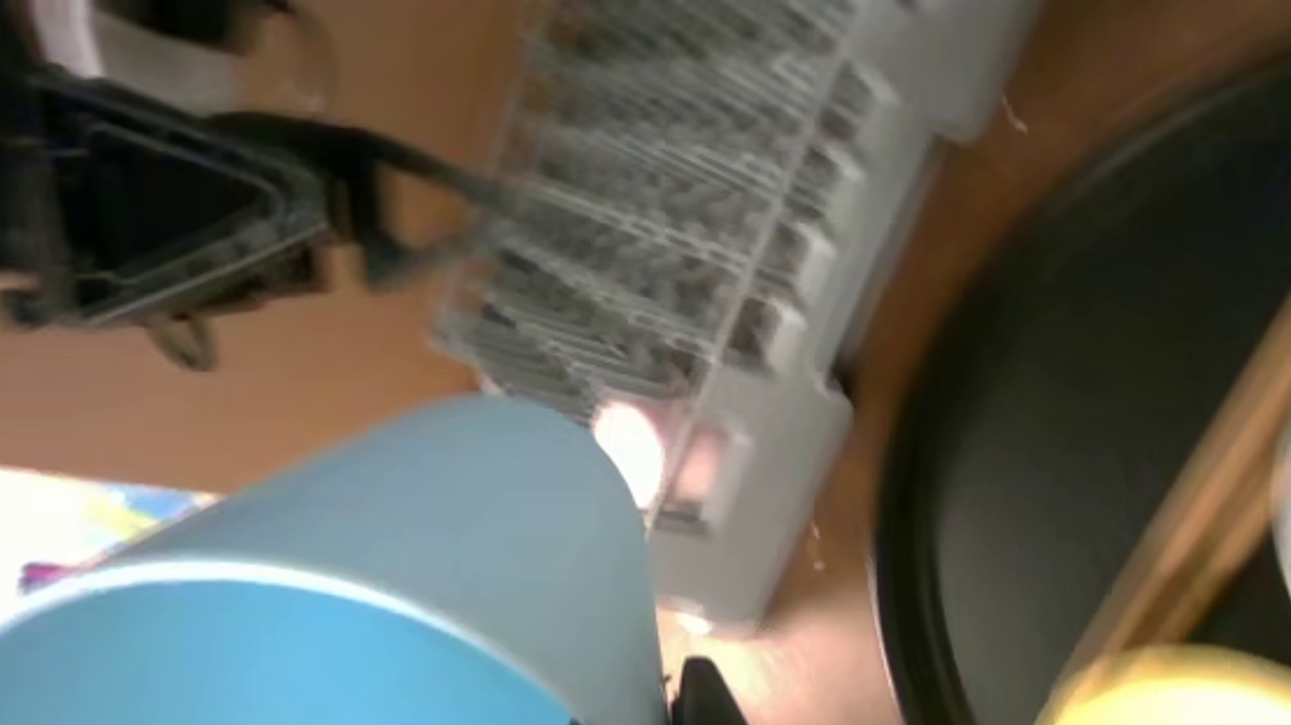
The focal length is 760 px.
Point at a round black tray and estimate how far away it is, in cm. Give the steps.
Position in the image: (1117, 310)
Edge pixels: (963, 301), (1203, 429)
Size in the image = √((1203 - 963)² + (429 - 301)²) = 272 px
True size ≈ 11.8 cm
Depth = focal length × true size / size in the image = 760 × 11.8 / 272 = 33.0 cm
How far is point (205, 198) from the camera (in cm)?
20.4
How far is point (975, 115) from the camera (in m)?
0.398
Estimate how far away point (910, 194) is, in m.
0.413
